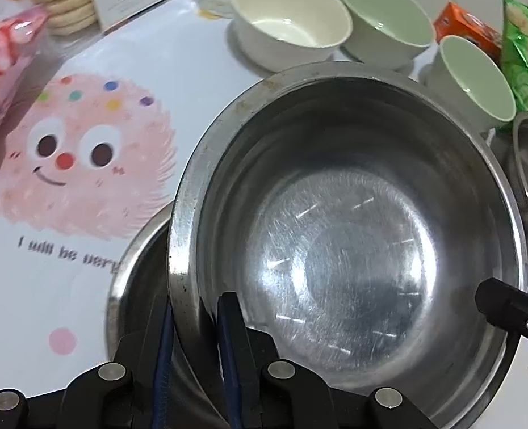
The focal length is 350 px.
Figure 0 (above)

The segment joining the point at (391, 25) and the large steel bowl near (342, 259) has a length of 13.4 inches.
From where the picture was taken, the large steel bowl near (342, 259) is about 7.2 inches away.
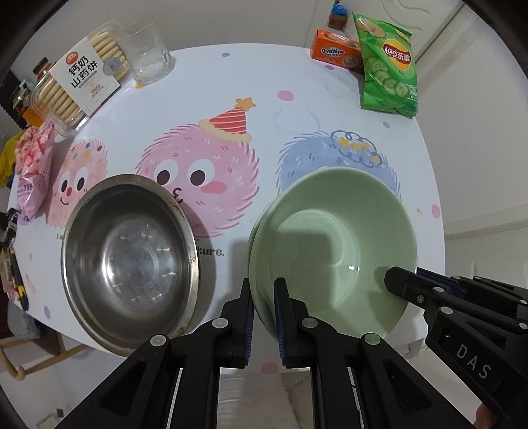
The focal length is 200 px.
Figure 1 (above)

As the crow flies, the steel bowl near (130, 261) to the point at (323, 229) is 8.5 inches.
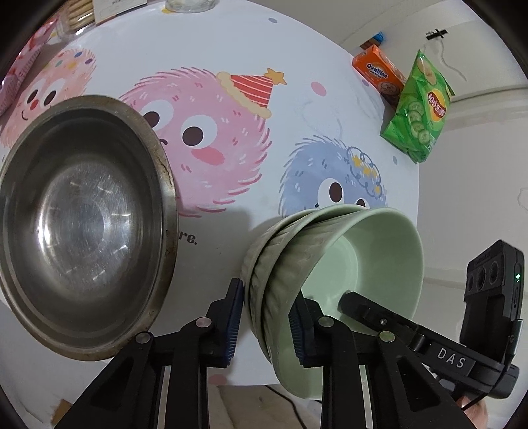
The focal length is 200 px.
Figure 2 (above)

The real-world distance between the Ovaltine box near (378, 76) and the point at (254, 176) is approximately 12.3 inches.
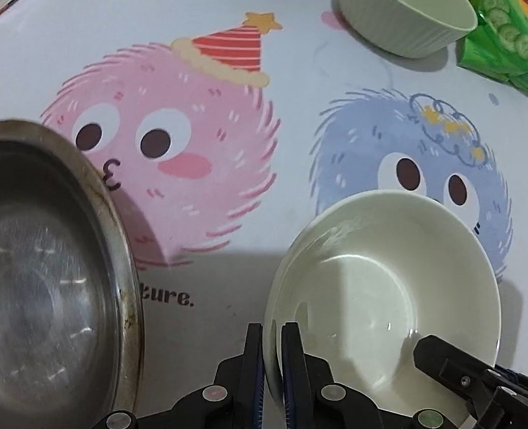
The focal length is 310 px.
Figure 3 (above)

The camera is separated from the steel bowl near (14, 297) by 5.5 inches.
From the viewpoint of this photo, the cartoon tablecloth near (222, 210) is 6.8 inches away.
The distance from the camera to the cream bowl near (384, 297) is 6.3 inches.
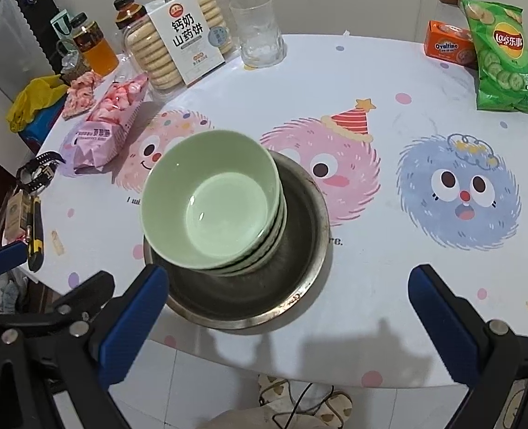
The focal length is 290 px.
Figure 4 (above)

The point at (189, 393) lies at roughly 34.9 inches from the camera.
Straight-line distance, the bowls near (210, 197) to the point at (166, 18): 12.5 inches.
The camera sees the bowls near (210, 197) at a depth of 10.7 inches.
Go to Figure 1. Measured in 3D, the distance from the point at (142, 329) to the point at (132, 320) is 0.9 inches.
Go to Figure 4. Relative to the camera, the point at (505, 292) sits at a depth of 9.0 inches.
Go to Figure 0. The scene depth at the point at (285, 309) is 6.7 inches.
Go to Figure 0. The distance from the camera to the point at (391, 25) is 14.6 inches.
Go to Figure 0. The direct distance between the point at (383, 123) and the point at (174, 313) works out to 5.6 inches.
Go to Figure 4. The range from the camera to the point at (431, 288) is 3.4 inches.
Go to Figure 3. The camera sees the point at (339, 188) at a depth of 7.3 inches.
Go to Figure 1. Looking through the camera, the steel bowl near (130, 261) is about 8.0 inches away.
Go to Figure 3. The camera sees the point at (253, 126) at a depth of 7.4 inches.
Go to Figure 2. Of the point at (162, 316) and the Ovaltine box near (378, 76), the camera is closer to the point at (162, 316).
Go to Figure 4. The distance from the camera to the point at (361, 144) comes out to 13.4 inches.
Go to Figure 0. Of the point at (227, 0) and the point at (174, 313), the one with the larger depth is the point at (227, 0).
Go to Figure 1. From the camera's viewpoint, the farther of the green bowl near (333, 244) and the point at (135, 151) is the point at (135, 151).
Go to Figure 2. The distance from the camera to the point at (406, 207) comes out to 11.4 inches.
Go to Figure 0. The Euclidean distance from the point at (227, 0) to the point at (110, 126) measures 7.3 inches.
